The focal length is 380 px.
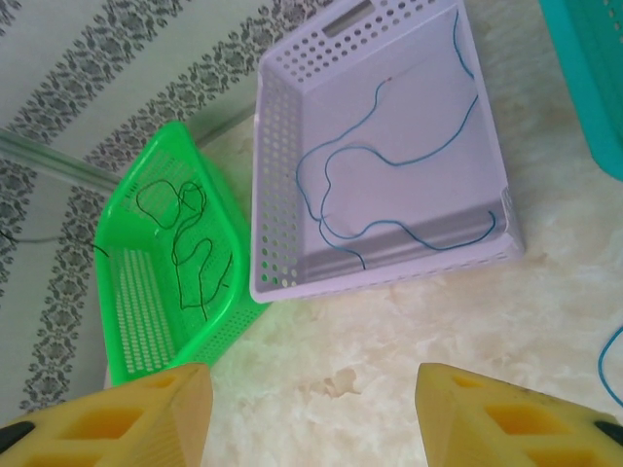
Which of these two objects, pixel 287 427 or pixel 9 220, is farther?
pixel 9 220

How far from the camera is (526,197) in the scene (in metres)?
0.33

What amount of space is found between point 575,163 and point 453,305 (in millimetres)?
156

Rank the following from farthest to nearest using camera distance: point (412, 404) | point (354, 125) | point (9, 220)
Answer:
point (9, 220) > point (354, 125) > point (412, 404)

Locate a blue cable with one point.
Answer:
[389,161]

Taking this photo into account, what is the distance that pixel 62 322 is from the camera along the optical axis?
0.72 metres

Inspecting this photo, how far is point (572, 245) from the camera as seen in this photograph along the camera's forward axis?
300 mm

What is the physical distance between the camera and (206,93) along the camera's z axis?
2.114 feet

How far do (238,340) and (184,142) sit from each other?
0.932 feet

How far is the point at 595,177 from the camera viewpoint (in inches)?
11.94

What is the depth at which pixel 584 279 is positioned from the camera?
289mm

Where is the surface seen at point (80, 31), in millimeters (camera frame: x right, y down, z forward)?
(-322, -287, 527)

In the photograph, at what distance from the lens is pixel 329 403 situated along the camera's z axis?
39.4 cm

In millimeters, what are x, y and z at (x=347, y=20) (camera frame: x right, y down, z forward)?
(42, -261, 457)

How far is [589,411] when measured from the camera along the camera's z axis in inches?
2.63

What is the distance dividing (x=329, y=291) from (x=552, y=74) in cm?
28.5

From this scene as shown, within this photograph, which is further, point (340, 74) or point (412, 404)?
point (340, 74)

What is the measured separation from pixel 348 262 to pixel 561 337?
20.9cm
